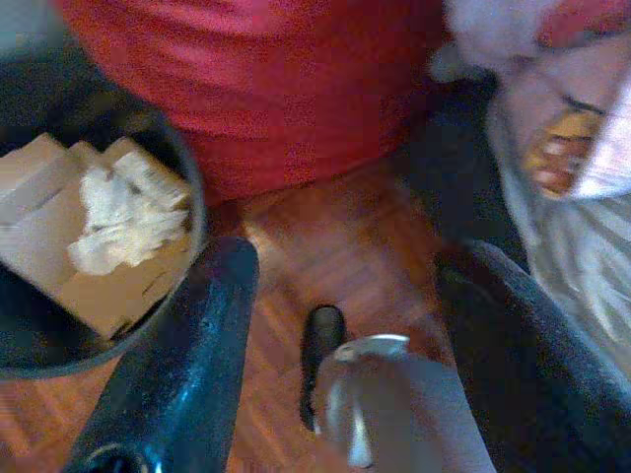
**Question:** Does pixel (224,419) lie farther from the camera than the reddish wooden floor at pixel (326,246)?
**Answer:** no

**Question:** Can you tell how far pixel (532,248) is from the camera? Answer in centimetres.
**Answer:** around 39.9 cm

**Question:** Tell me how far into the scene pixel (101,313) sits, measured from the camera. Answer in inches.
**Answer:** around 20.5 in

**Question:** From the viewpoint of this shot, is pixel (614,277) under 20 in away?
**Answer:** yes

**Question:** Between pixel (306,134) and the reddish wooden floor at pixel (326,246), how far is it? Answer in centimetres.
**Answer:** around 24.8 cm

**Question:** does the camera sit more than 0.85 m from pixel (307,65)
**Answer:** no

